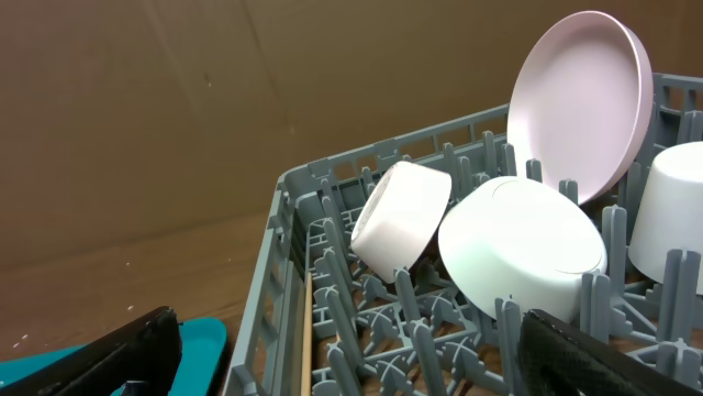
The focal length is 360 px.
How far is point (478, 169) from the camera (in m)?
0.50
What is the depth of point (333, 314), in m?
0.26
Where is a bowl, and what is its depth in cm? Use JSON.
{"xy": [527, 253], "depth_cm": 23.4}
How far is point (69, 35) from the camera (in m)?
0.56
